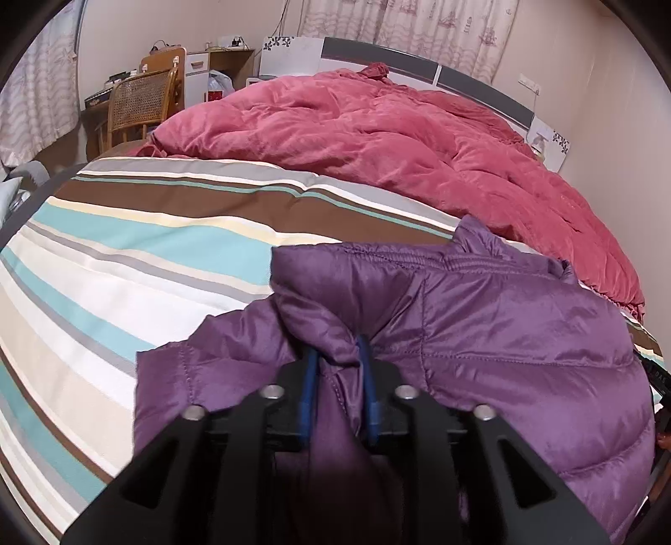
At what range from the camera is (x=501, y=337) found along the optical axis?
145 mm

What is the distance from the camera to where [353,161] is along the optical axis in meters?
0.383

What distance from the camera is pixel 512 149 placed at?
0.737 metres

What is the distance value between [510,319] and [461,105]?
182.8 cm

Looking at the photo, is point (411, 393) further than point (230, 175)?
No

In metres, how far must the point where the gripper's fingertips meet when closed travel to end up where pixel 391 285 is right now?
0.049

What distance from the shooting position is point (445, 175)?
41.7 cm

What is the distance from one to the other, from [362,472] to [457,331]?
0.104 meters

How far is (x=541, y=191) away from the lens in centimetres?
54.0

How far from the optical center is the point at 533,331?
0.474ft

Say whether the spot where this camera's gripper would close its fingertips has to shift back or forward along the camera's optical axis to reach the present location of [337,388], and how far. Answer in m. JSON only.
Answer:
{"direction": "back", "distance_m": 0.026}

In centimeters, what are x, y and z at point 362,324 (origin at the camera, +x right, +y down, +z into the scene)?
(1.5, 2.3, 13.6)

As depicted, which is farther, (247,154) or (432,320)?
(247,154)

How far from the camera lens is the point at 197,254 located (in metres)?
0.179

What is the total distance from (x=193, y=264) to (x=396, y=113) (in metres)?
0.608

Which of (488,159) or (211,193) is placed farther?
(488,159)

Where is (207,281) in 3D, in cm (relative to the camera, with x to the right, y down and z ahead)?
(-8.8, -0.1, 16.5)

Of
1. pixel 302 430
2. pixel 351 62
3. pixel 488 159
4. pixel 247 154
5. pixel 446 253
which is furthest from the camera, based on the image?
pixel 351 62

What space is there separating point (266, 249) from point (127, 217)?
16.7 centimetres

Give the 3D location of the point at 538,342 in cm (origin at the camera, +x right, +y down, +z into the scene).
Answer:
(14.9, 4.4, 14.1)

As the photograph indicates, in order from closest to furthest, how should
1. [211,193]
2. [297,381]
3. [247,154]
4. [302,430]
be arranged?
[302,430] → [297,381] → [211,193] → [247,154]

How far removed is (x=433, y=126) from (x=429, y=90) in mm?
1399

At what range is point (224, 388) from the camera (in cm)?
10.6

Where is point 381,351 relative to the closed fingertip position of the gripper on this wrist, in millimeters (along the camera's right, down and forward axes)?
(27, 4, 10)

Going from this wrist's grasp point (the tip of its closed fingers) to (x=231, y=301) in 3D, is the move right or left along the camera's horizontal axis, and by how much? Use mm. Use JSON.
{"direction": "left", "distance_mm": 66}

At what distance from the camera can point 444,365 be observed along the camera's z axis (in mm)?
137

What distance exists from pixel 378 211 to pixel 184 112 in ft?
1.694
